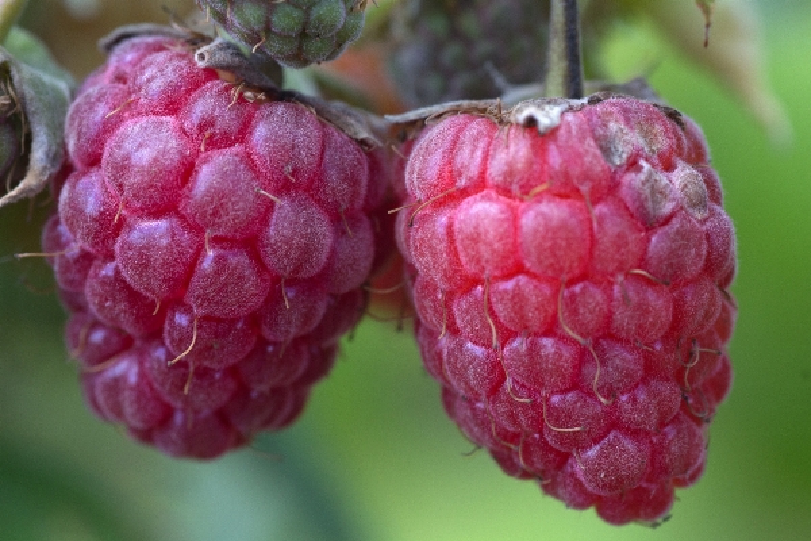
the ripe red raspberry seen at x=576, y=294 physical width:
18 mm
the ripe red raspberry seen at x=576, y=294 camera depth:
78 mm
